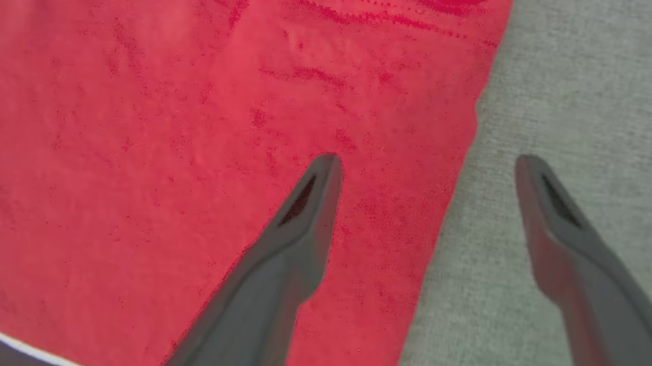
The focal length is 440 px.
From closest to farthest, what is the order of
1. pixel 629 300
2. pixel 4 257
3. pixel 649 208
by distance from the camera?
1. pixel 629 300
2. pixel 649 208
3. pixel 4 257

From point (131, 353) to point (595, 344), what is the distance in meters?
0.14

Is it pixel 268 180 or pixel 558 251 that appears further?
pixel 268 180

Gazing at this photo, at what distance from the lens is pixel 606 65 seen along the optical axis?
0.13 m

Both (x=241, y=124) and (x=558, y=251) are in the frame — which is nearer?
(x=558, y=251)

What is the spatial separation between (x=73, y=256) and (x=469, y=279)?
0.422 feet

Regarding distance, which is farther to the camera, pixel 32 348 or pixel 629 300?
pixel 32 348

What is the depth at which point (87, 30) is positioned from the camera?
160 millimetres

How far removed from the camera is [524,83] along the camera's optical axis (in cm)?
13.8

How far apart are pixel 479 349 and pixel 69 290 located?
133 millimetres

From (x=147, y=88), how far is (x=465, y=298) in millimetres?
127

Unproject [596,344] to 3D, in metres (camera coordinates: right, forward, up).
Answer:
(0.040, 0.061, -0.025)

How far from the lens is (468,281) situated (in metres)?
0.14

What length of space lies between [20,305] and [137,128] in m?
0.07

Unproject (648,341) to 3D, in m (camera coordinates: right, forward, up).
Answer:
(0.047, 0.057, -0.024)

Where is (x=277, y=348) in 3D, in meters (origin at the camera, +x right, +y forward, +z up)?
(-0.007, 0.074, -0.026)

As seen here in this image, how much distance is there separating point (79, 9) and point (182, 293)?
10.1 cm

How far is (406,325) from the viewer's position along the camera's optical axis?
14.5 cm

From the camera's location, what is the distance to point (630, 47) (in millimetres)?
130

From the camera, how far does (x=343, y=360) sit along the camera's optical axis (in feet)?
0.49

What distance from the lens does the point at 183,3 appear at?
0.15 m

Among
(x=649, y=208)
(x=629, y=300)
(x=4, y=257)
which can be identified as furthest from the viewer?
(x=4, y=257)

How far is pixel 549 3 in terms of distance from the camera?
137 mm
